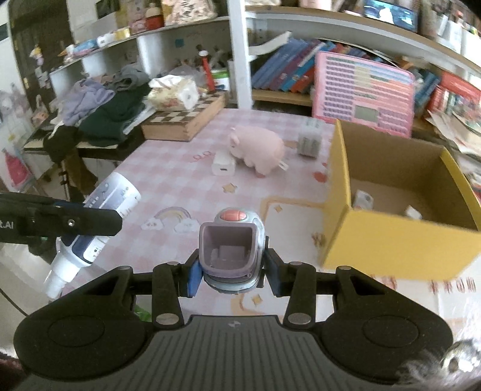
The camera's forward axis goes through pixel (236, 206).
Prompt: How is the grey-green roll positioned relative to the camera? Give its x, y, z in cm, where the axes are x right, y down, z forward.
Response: (14.9, -11.1, 41.3)

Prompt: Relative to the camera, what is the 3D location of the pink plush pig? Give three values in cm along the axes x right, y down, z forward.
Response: (4.7, -8.9, 38.7)

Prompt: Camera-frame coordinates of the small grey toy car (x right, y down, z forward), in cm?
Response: (0.0, 3.0, 13.2)

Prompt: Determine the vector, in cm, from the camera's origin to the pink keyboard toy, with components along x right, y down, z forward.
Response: (37.7, -29.6, 51.3)

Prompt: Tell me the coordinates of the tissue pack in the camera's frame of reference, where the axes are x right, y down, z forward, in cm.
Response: (-15.2, -28.0, 53.2)

